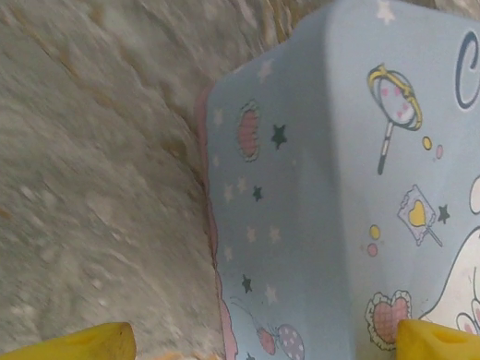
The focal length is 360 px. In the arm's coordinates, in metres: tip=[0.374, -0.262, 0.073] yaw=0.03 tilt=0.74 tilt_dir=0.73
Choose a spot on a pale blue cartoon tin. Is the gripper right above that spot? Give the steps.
Pale blue cartoon tin: at (374, 150)
Spot straight below the gripper: (180, 297)
Gap right in the image ~ 0.016 m
Gap up in the image ~ 0.048 m
Image right, in the arm's axes = (cos(yaw), sin(yaw)) = (cos(0.03), sin(0.03)) = (1.000, 0.030)
Image up, in the arm's axes = (-sin(yaw), cos(yaw)) = (-0.030, 1.000)
Move = gap right * image right + gap up * image up = 0.016 * (1.000, 0.030) + 0.048 * (-0.030, 1.000) = (0.015, 0.048) m
New position = tip + move = (0.374, -0.262) + (0.015, 0.048) = (0.389, -0.214) m
Distance to move = sqrt(0.015**2 + 0.048**2) = 0.050 m
Lined up (within 0.02 m)? 0.050 >= 0.02, so no
